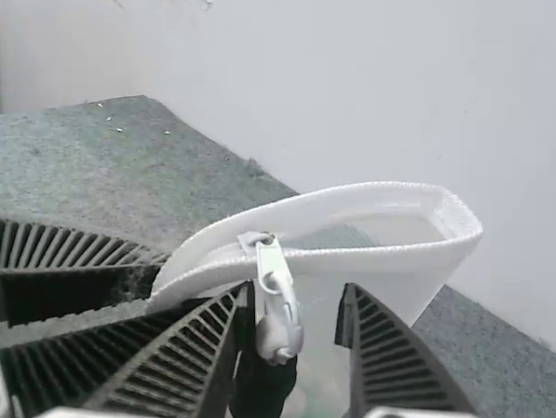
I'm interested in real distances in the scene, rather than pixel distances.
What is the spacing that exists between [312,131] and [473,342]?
10.96 inches

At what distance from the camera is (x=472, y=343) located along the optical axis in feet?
1.237

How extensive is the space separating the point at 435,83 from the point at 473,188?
110 millimetres

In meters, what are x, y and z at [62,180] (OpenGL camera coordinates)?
(-0.224, 0.030, -0.445)

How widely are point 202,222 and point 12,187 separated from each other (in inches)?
7.39

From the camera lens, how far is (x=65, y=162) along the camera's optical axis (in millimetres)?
469

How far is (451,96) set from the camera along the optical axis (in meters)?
0.396

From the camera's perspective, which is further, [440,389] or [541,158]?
[541,158]

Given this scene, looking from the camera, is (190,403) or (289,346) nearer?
(190,403)

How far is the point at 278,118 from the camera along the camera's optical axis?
51.3 centimetres

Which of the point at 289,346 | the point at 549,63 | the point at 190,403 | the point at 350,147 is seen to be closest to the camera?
the point at 190,403

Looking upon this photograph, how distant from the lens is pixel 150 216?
42.7cm

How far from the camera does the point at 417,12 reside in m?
0.389

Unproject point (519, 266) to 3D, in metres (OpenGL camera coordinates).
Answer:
(0.238, -0.056, -0.409)

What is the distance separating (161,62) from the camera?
0.610 metres

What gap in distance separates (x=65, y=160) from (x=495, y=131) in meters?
0.445

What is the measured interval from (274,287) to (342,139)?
0.375 metres

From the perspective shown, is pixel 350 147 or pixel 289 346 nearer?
pixel 289 346

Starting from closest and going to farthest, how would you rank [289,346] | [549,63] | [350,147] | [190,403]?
1. [190,403]
2. [289,346]
3. [549,63]
4. [350,147]

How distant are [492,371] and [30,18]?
0.935 m

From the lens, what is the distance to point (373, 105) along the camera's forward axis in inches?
17.42

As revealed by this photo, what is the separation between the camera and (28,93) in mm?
900

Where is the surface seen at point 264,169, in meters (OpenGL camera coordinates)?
(-0.017, 0.051, -0.538)
